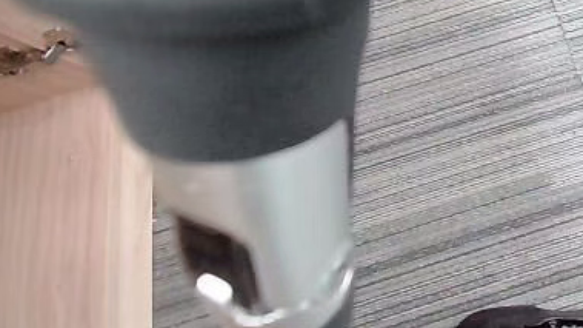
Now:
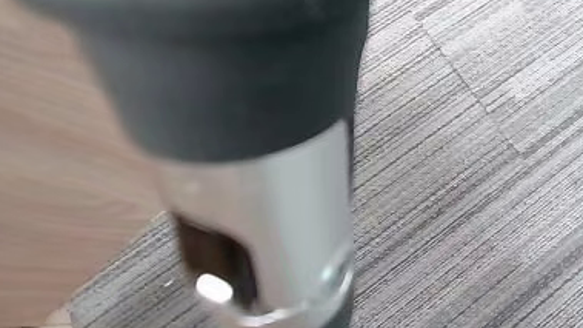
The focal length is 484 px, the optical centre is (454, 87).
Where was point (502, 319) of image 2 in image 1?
[520, 223]
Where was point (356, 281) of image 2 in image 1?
[401, 146]
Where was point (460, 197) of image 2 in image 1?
[515, 106]
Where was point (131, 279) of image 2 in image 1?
hidden
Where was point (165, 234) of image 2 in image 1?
hidden
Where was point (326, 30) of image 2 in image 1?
on the gripper
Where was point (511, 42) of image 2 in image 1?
out of view
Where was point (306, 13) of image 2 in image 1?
on the gripper
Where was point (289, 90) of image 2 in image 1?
on the gripper
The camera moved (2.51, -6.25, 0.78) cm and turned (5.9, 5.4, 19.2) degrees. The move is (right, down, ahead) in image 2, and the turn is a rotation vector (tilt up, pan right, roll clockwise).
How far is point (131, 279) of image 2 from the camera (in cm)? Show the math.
Match in image 1: hidden, so can't triangulate
Depth by eye: about 58.2 cm
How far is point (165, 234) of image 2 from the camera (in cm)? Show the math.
Match in image 1: hidden, so can't triangulate
Depth by eye: about 59.9 cm
